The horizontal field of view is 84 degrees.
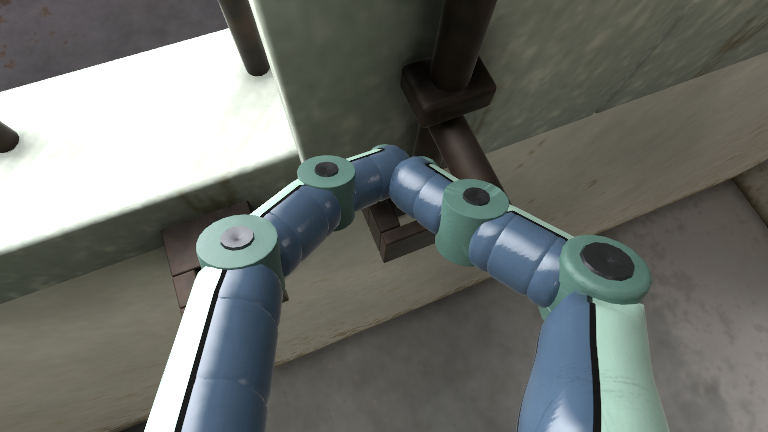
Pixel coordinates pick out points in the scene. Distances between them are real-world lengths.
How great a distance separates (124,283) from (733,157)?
3.511 feet

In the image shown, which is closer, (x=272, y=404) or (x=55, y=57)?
(x=272, y=404)

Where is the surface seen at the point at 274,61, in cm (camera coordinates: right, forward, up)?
(-2.7, 10.6, 3.8)

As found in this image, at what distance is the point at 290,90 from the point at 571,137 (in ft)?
0.931

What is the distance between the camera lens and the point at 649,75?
0.209 metres

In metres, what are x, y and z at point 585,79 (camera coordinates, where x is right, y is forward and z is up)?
(0.087, 0.185, 0.059)

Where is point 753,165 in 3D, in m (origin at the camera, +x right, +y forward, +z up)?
(1.052, 1.219, 0.144)

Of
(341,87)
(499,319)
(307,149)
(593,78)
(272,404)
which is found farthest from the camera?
(499,319)

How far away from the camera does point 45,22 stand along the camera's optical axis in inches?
57.12

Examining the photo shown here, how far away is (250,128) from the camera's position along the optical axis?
19.9 cm

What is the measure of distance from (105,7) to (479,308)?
159.6 cm

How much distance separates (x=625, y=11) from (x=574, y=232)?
35.68 inches

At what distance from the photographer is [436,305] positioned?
3.829ft

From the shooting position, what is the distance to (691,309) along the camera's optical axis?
3.892ft

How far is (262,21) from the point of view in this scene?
94 millimetres

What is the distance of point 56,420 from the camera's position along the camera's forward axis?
1.892ft

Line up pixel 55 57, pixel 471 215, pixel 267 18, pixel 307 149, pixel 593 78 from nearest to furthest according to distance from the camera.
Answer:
1. pixel 471 215
2. pixel 267 18
3. pixel 307 149
4. pixel 593 78
5. pixel 55 57

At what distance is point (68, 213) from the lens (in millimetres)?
182

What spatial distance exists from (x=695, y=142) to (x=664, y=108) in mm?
258

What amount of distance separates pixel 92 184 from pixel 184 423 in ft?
0.601

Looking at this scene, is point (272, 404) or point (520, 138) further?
point (272, 404)

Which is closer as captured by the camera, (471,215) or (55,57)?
(471,215)

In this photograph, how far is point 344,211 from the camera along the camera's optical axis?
80 mm
